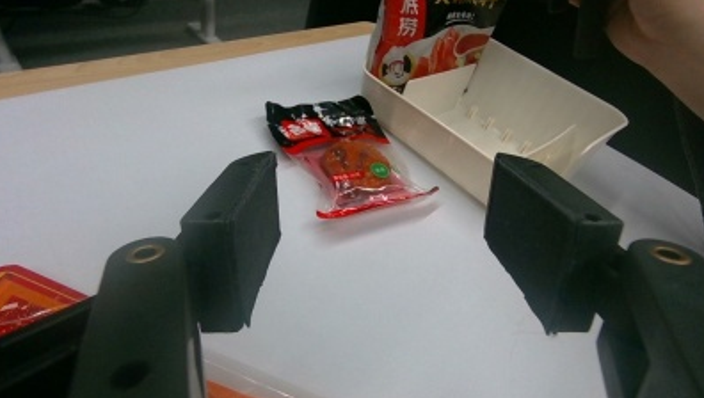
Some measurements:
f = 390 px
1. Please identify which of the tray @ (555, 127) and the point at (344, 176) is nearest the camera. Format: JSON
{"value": "point at (344, 176)"}
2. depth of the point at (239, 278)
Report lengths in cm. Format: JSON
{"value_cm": 7.8}
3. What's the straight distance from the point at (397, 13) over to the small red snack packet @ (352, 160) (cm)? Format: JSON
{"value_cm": 14.5}
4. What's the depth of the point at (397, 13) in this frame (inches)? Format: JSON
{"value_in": 13.8}
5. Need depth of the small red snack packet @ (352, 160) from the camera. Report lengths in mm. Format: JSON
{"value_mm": 332}
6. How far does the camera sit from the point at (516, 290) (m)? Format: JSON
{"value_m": 0.299}
